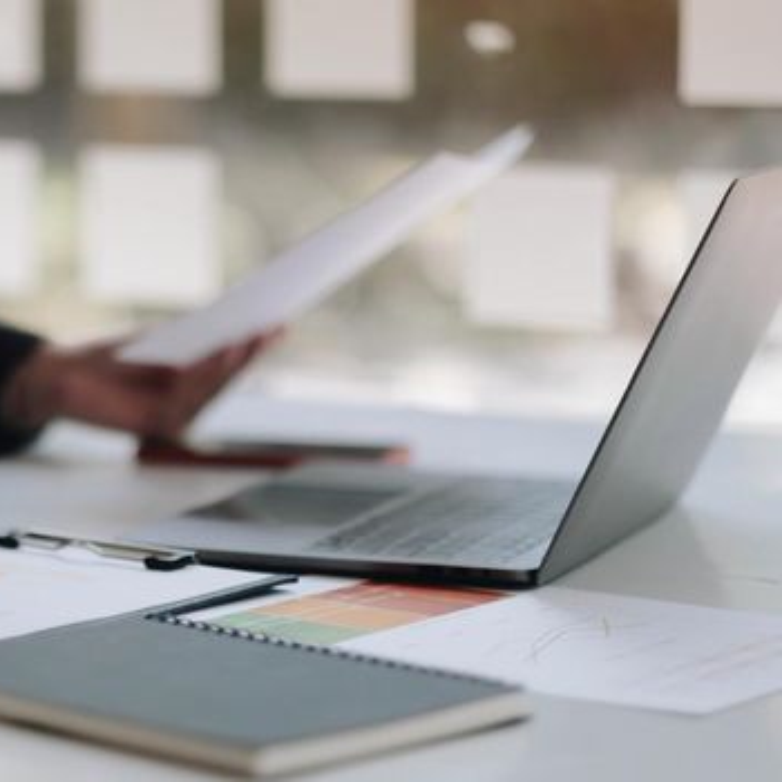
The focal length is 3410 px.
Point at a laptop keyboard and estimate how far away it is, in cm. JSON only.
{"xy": [461, 523], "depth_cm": 148.4}
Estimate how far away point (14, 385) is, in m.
1.806
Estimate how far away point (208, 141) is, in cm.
226.4
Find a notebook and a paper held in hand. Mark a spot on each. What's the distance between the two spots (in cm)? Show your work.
Notebook: at (206, 693), depth ≈ 114.9 cm
Paper held in hand: at (329, 255), depth ≈ 164.5 cm
Gap in the image plane ≈ 18.6 cm
Depth gap = 164.5 - 114.9 = 49.6 cm
Total distance = √(gap in the image plane² + depth gap²) = √(18.6² + 49.6²) = 53.0 cm
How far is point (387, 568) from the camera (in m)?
1.390
